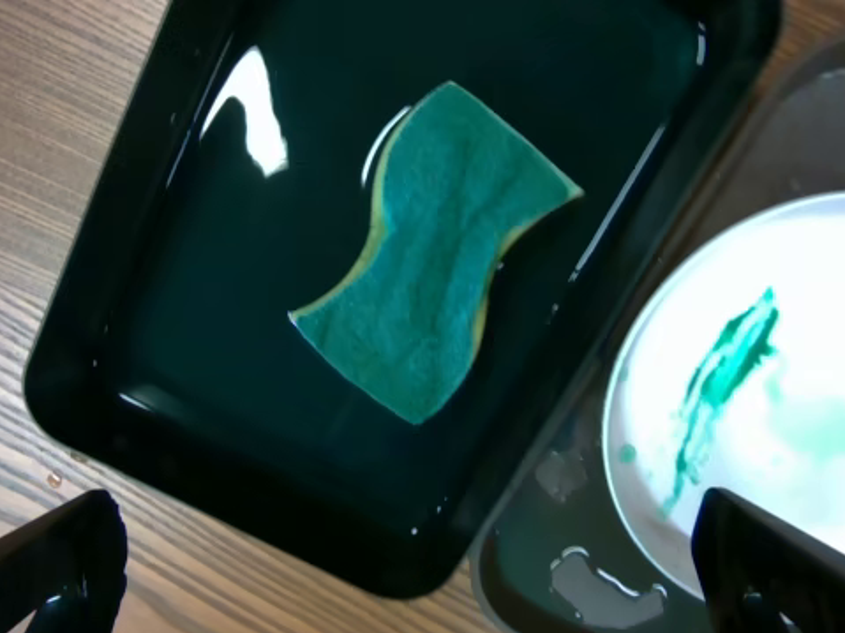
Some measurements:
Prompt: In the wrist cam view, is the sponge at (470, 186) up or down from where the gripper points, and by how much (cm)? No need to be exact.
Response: up 2 centimeters

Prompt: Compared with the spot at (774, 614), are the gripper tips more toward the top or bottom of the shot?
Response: top

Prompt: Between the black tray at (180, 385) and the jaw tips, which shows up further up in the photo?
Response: the black tray at (180, 385)

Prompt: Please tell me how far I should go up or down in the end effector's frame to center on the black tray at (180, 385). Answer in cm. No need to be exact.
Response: down 7 centimeters

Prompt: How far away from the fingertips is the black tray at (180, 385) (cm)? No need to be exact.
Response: 19 centimeters

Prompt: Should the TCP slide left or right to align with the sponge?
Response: right

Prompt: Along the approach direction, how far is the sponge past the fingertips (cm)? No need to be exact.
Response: 14 centimeters

